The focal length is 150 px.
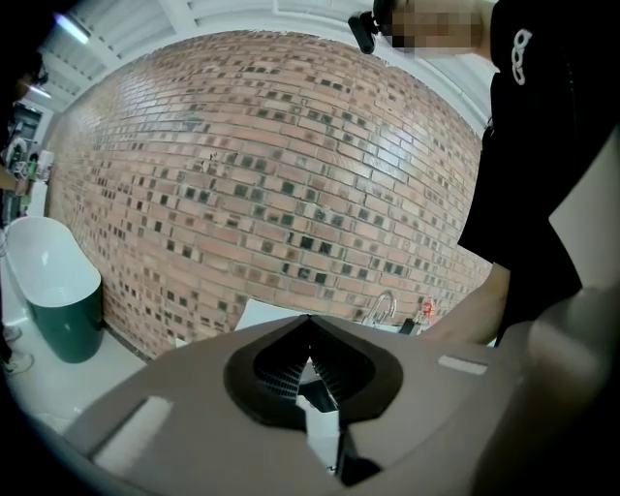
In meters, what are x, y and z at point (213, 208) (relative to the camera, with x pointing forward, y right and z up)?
(0.512, -0.386, 0.144)

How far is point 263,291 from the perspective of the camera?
566 mm

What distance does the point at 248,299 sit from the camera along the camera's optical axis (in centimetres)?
56.1

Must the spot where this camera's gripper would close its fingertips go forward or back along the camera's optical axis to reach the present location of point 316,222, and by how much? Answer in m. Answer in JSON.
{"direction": "forward", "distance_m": 0.454}

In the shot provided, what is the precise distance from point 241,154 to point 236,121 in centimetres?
17.8

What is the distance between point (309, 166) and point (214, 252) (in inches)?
20.22

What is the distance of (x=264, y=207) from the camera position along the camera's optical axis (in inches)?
21.11

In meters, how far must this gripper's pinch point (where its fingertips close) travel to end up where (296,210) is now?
0.48

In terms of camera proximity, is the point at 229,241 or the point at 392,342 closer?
the point at 392,342

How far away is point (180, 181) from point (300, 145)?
21.24 inches

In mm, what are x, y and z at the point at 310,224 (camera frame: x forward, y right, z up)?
(562, -1, 80)

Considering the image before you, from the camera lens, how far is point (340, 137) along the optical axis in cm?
54.2

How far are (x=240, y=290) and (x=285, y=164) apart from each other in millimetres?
538

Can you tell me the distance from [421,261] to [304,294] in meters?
0.61

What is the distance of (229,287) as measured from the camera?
0.55m

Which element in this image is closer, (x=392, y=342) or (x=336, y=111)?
(x=392, y=342)

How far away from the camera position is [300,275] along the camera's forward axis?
578mm

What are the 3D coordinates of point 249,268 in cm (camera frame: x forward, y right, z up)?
(55.1, -24.2, -9.5)

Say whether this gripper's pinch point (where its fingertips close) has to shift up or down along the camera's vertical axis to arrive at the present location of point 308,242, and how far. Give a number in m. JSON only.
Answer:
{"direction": "up", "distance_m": 0.062}

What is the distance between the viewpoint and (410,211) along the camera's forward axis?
2.011ft

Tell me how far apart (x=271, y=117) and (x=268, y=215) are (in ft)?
1.43

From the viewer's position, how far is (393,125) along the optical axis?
22.21 inches

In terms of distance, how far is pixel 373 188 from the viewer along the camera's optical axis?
580mm

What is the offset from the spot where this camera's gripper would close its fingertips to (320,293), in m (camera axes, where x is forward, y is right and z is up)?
(0.485, 0.031, -0.148)
